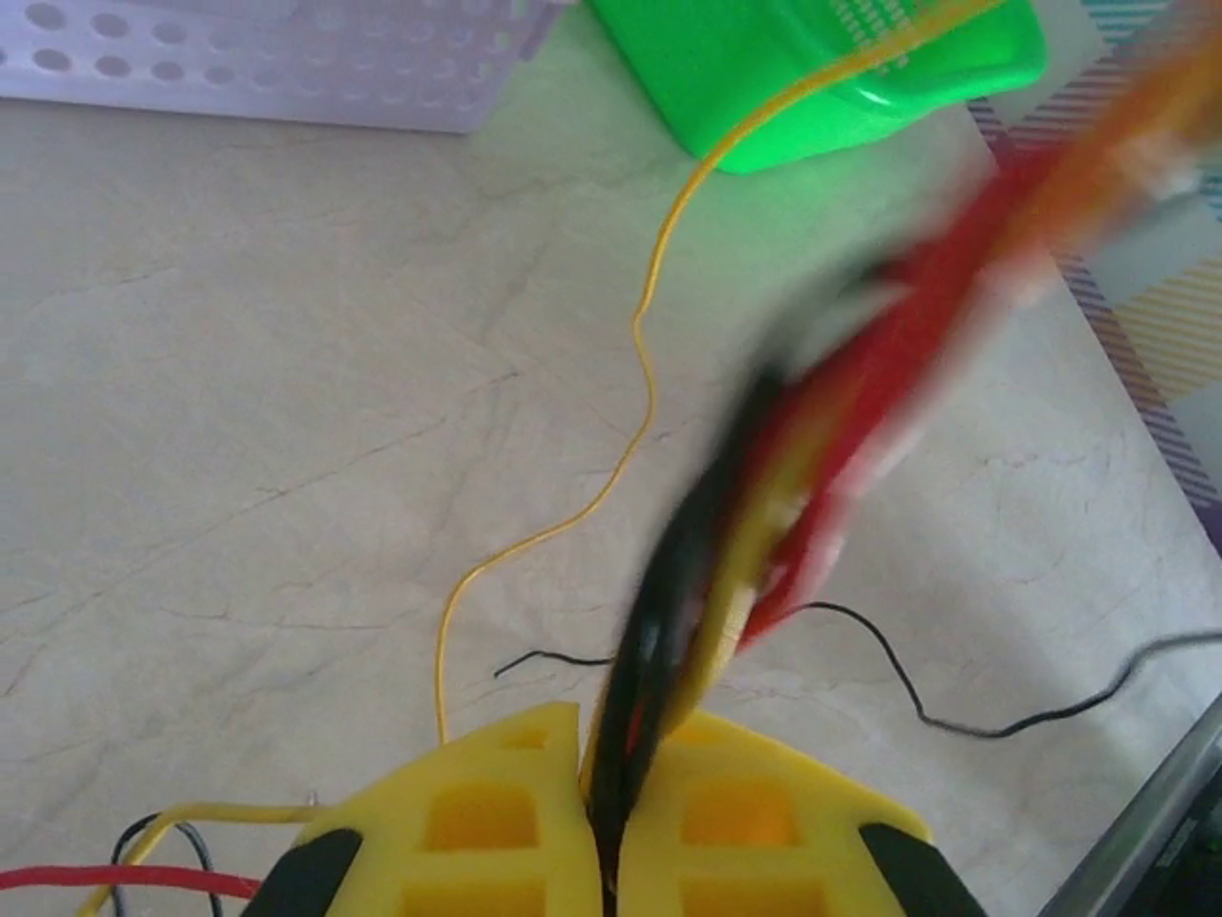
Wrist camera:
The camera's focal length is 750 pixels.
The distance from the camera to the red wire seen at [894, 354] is 56 mm.
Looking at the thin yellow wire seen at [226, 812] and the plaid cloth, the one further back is the plaid cloth.
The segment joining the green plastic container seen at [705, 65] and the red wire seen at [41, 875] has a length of 364 mm.
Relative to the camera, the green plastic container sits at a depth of 336 mm.
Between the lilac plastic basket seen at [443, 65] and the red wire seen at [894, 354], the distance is 265 mm.
